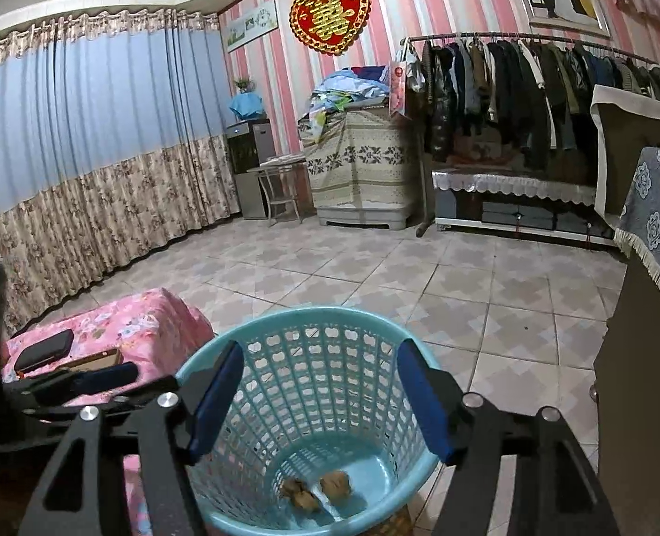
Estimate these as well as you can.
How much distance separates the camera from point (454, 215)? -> roughly 1.77 meters
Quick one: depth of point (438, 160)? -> roughly 1.54 meters
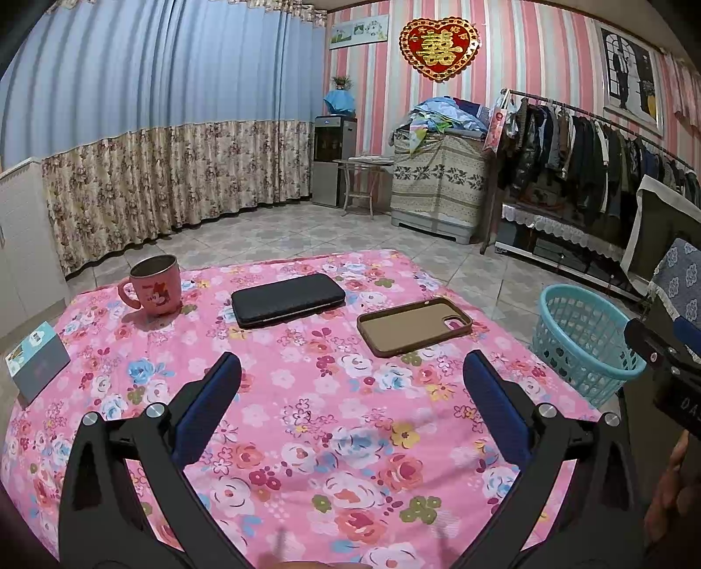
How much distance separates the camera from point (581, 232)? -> roughly 1.46 meters
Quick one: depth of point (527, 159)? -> roughly 1.44 meters
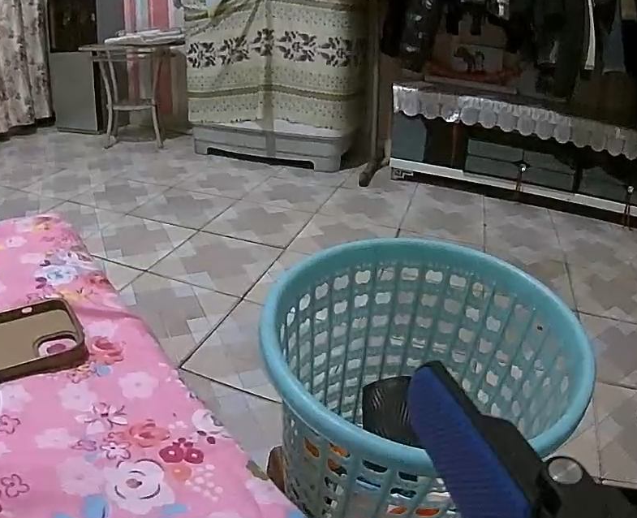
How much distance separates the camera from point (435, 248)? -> roughly 0.44 meters
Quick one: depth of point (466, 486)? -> roughly 0.09 meters
